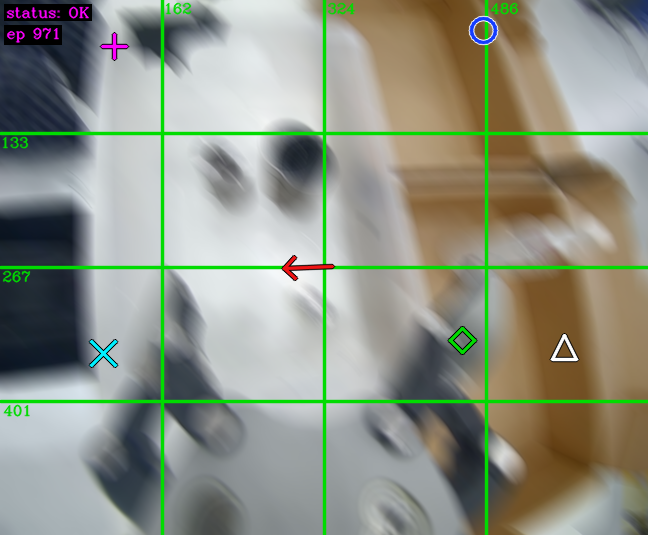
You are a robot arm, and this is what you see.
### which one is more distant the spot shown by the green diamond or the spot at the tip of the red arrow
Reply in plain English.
The spot at the tip of the red arrow, by depth.

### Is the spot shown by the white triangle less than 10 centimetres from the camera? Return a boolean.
False

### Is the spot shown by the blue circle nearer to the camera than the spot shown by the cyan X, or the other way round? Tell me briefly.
I'd say the spot shown by the cyan X.

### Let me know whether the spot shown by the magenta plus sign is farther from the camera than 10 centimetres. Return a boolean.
True

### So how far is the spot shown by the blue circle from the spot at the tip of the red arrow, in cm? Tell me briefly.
Just about 39.6 centimetres.

